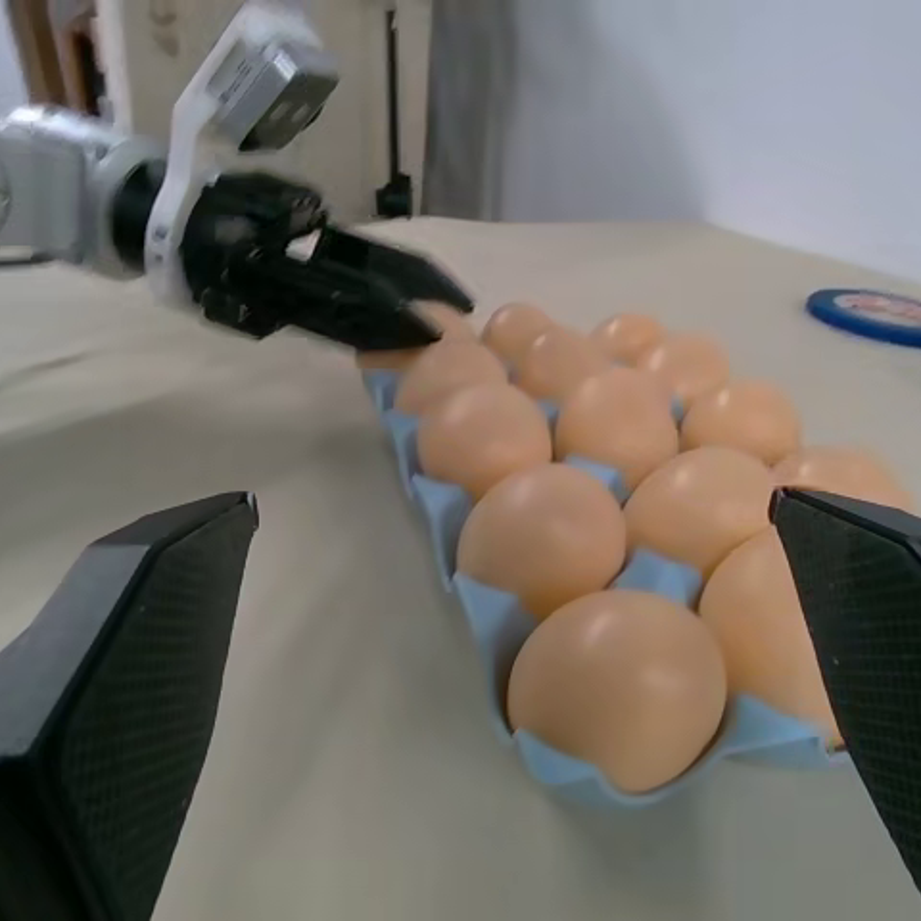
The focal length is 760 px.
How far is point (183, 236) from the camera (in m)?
0.290
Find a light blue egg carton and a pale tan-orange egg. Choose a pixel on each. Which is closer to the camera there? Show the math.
Light blue egg carton: at (756, 733), depth ≈ 15.2 cm
Pale tan-orange egg: at (484, 432), depth ≈ 23.4 cm
Depths: 15.2 < 23.4
Closer: light blue egg carton
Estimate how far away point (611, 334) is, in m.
0.336
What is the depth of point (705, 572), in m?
0.203
